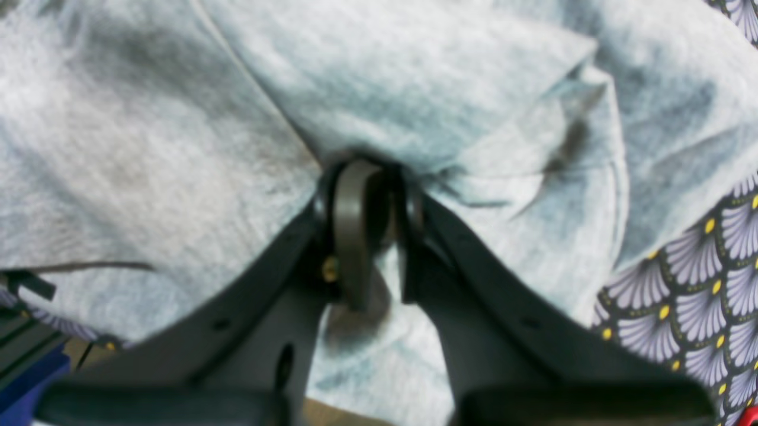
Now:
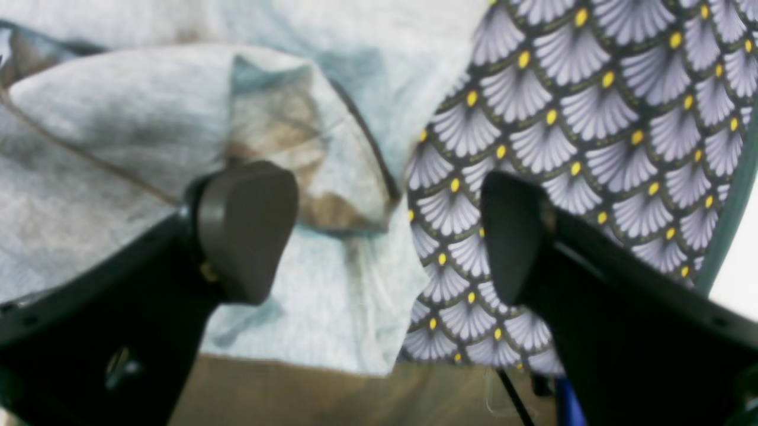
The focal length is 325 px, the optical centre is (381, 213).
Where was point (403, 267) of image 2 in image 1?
hidden
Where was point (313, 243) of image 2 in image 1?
hidden
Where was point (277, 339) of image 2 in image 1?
[396, 393]
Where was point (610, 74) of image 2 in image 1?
out of view
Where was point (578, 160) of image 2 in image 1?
out of view
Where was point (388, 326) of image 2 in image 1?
hidden
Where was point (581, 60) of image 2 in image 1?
out of view
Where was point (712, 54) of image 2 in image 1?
out of view
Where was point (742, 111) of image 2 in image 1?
out of view
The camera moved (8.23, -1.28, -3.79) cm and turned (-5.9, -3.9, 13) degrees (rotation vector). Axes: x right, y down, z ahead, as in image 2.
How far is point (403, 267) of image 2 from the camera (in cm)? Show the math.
Match in image 1: hidden, so can't triangulate
Estimated depth ≈ 16.2 cm
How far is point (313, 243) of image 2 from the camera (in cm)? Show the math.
Match in image 1: hidden, so can't triangulate
Estimated depth ≈ 15.5 cm
